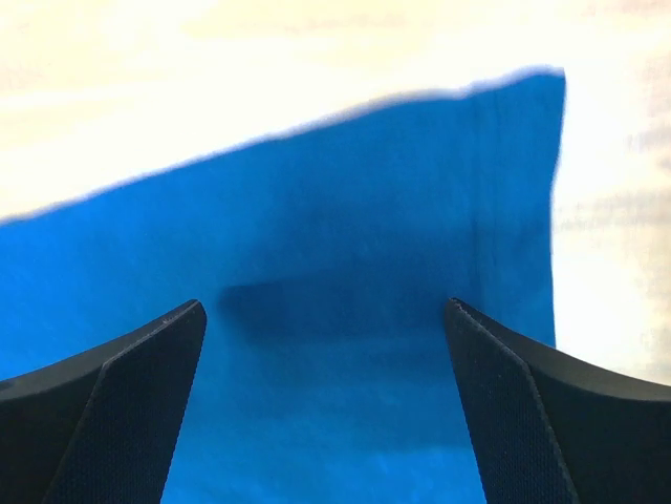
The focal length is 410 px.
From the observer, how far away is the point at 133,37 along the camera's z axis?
154 millimetres

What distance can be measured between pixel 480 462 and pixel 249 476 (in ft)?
0.405

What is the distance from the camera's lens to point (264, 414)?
183 mm

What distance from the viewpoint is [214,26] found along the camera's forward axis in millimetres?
148

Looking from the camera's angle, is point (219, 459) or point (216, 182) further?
point (219, 459)

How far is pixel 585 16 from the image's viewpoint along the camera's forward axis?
12.7 cm

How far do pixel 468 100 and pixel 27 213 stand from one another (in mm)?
190

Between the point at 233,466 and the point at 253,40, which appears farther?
the point at 233,466

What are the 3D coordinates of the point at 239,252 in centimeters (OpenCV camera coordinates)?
(-4.0, -0.1, 16.5)

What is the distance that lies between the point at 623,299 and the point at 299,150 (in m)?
0.128

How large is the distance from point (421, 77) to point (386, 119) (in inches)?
0.71

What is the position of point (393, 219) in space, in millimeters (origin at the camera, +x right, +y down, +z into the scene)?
(20, -13, 152)

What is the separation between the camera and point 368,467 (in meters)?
0.178

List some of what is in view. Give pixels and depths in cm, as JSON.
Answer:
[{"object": "cloth", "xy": [346, 315], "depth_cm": 16.4}]

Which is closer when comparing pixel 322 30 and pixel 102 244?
pixel 322 30

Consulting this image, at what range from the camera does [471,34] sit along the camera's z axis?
5.27 inches

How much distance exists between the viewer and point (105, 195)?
17.1cm

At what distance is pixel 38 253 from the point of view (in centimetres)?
18.3
